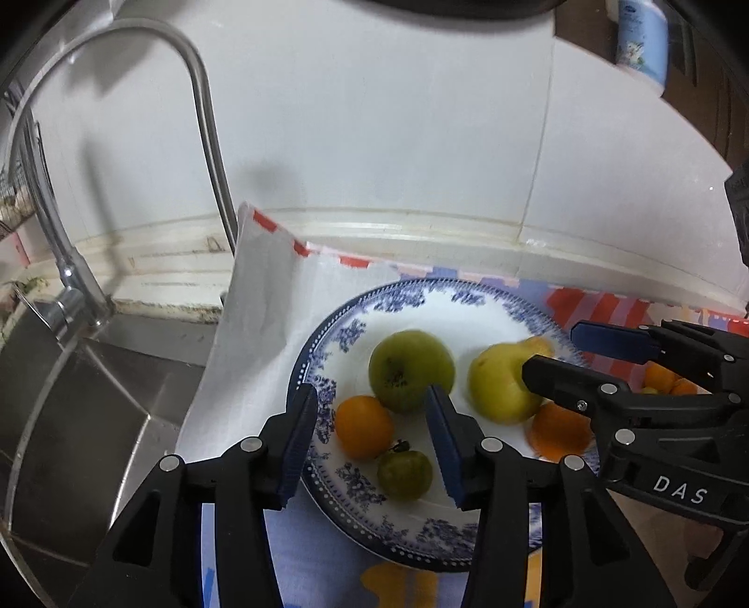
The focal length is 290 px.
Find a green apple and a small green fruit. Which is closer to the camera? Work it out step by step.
Green apple: at (411, 370), depth ≈ 14.7 cm
Small green fruit: at (404, 474), depth ≈ 12.5 cm
Compare the depths: 12.5 < 14.7
Closer: small green fruit
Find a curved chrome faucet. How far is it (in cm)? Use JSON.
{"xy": [204, 120], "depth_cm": 10.9}
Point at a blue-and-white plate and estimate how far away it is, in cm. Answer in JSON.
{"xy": [407, 300], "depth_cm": 23.6}
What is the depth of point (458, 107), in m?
0.170
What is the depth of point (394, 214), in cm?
24.6
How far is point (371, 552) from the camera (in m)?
0.103
